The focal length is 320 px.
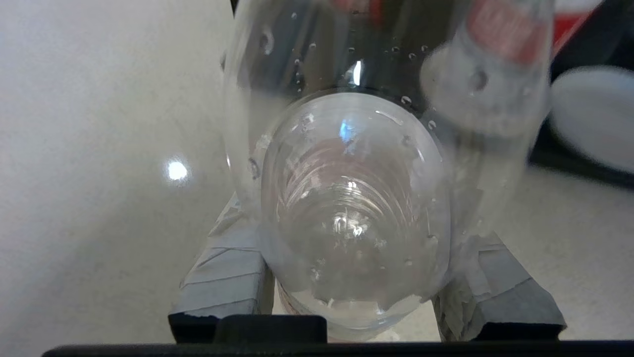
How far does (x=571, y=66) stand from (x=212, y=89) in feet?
0.943

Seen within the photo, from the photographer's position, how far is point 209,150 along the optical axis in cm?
22.8

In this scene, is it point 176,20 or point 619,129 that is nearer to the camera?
point 619,129

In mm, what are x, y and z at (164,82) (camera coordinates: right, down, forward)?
(-124, -80, 258)

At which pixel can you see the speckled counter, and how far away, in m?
(98,148), 0.228 m

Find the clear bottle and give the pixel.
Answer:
(347, 198)

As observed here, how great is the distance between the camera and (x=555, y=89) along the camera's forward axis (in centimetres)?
24.9

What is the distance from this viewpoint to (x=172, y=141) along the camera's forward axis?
23.2cm

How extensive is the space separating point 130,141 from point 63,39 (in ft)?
0.458

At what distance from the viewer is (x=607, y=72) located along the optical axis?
249 millimetres

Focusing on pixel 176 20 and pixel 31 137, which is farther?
pixel 176 20

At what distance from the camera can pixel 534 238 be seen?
0.207 meters

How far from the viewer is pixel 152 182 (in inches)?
8.51

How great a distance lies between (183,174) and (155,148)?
32 mm

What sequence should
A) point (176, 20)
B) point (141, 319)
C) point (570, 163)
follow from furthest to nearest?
1. point (176, 20)
2. point (570, 163)
3. point (141, 319)

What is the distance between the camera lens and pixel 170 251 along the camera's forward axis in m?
0.195

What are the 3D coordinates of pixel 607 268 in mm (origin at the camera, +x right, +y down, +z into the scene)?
(183, 55, 198)

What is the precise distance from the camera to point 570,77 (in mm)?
252

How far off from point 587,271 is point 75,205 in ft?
1.083
